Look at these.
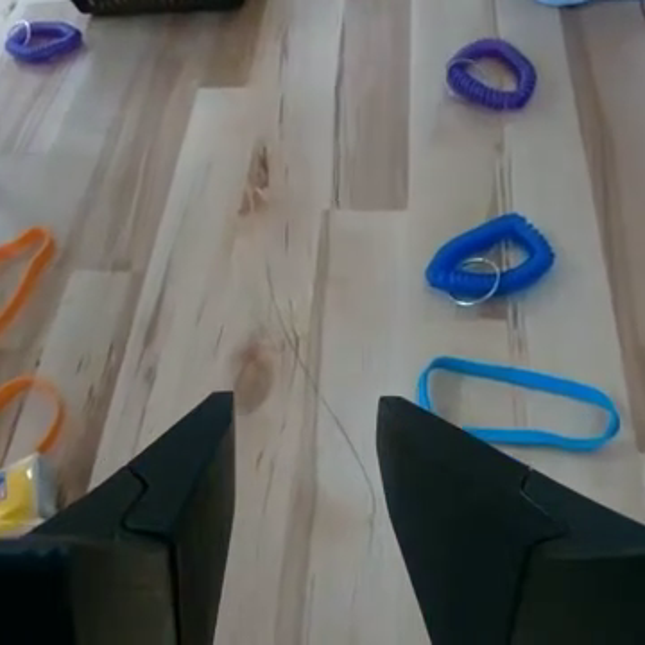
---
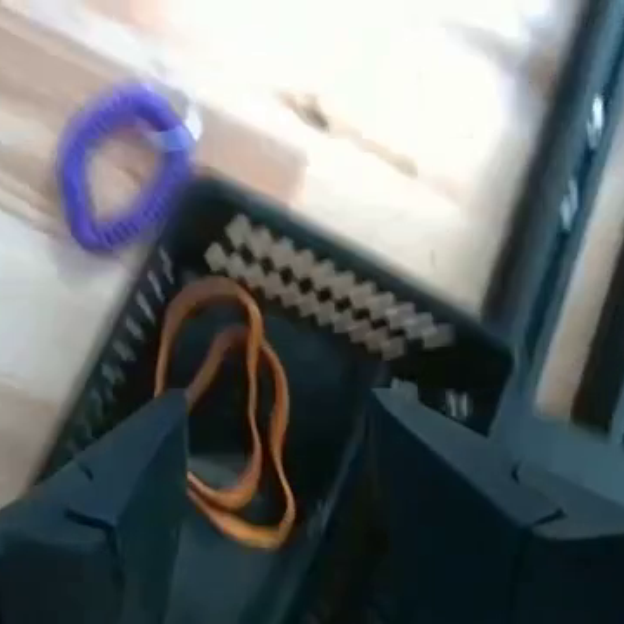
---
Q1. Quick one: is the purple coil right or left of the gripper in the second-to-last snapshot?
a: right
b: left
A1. a

